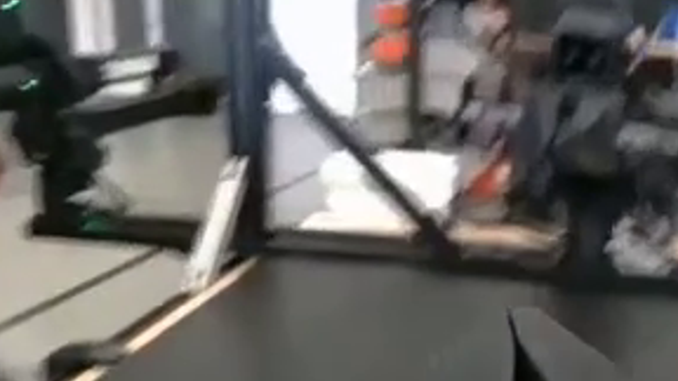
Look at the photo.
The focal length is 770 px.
What's the depth of point column 248, row 255 in this frame? [inches] Roughly is fine. Write numbers in words.
=> thirty-three inches
Compute the depth of point column 566, row 264 in camera coordinates. [inches] Roughly is fine. Write numbers in words.
=> twenty-nine inches
Give me the range from the camera to point column 422, row 69. [inches] Roughly is fine. Write numbers in words.
=> one hundred ten inches
How far is point column 309, row 361 from me, looking through this camera? [inches] Roughly is fine. Write numbers in words.
=> twenty-three inches
Point column 566, row 264 and point column 92, row 69: distance? [inches] Roughly is fine. Write numbers in words.
=> twenty-two inches
